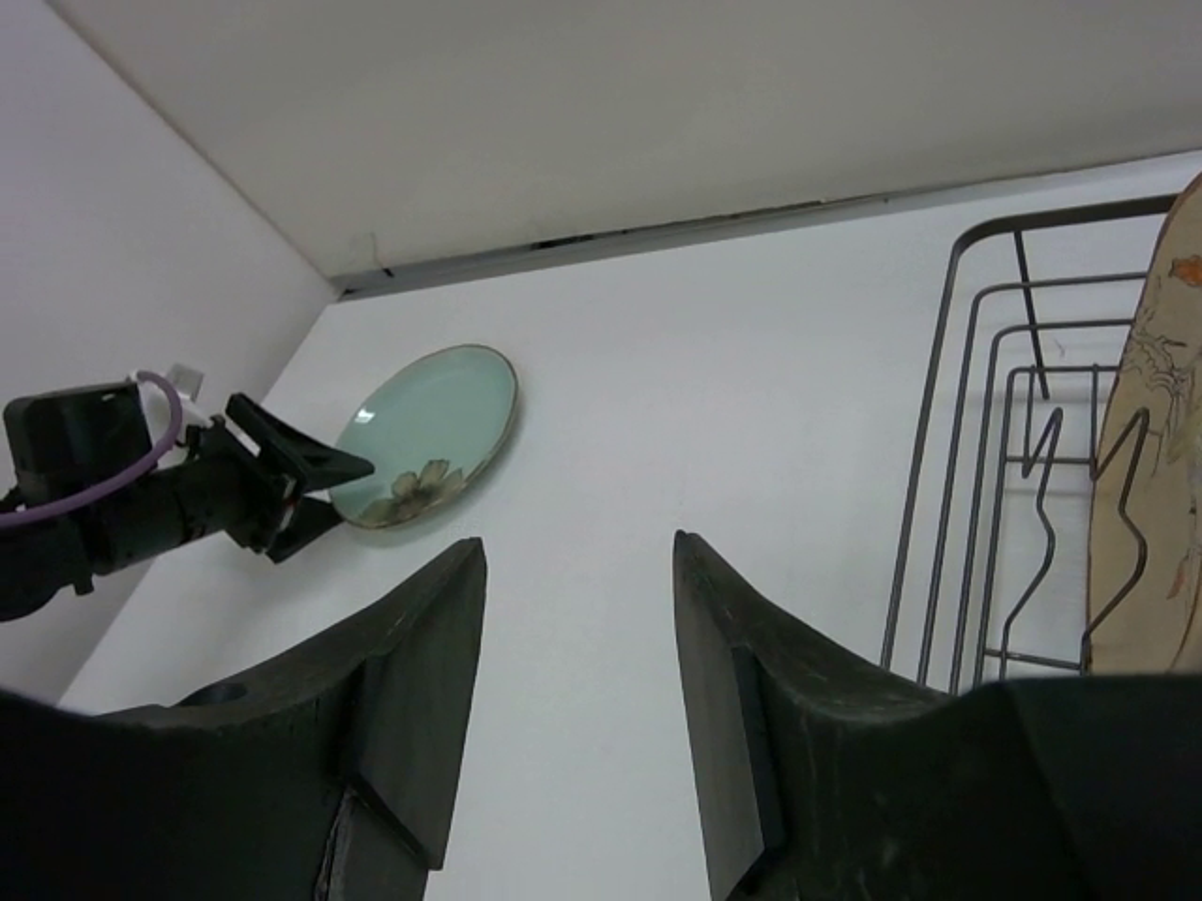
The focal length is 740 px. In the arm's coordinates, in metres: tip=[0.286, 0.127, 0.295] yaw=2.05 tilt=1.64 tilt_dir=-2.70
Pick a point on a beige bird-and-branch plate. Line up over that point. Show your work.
Beige bird-and-branch plate: pixel (1150, 633)
Going straight down, the gripper lands at: (865, 885)
Offset right in the image: about 0.126 m
Offset up in the image: about 0.038 m
Image right, in the arm's axes = (cos(yaw), sin(yaw)) = (cos(2.05), sin(2.05)) = (-0.461, 0.887)
Image up, in the arm's axes = (-sin(yaw), cos(yaw)) = (-0.887, -0.461)
Move = offset right * image right + offset up * image up = 0.126 * (-0.461, 0.887) + 0.038 * (-0.887, -0.461) = (-0.092, 0.094) m
New position = tip + move = (0.286, 0.127) + (-0.092, 0.094) = (0.194, 0.221) m
Distance to move = sqrt((-0.092)^2 + 0.094^2) = 0.132 m
Lined up before the move (within 0.02 m)? 0.132 >= 0.02, so no
